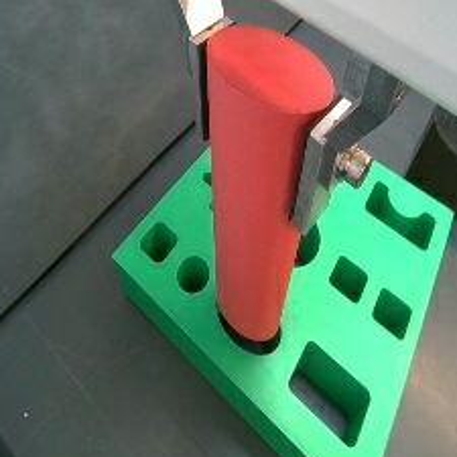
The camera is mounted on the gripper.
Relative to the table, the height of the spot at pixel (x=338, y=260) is 4 cm.
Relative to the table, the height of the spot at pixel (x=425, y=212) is 5 cm.
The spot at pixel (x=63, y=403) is 0 cm above the table.
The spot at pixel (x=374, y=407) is 5 cm above the table.
